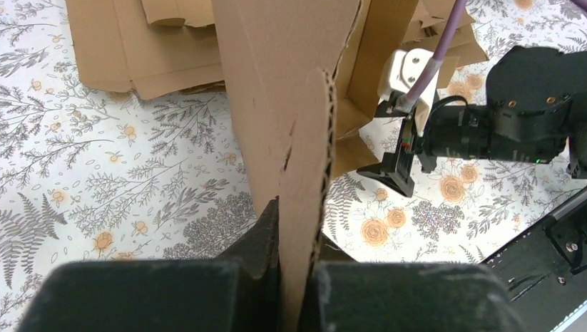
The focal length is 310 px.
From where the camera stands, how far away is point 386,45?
12.97 inches

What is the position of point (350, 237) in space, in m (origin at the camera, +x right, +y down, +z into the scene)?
(0.079, 0.099, 0.420)

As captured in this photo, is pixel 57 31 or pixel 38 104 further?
pixel 57 31

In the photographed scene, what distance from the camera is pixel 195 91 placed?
44.3 centimetres

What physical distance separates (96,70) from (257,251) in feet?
1.422

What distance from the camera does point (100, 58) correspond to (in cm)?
41.3

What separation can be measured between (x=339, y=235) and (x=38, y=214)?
380 millimetres

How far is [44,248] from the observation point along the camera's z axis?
36.1cm

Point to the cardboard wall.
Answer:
(289, 130)

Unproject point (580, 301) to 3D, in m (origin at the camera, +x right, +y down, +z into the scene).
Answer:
(0.418, 0.197, 0.440)

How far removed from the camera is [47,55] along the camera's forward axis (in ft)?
1.408

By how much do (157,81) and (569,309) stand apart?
0.666 metres

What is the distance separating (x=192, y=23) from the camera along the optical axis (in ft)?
1.463

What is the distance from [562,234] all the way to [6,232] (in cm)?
75.6

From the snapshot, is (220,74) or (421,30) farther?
(421,30)

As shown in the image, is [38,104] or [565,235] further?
[565,235]

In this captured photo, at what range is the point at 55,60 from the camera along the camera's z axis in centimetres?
42.9

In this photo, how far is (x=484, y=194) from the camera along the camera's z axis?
47.0cm
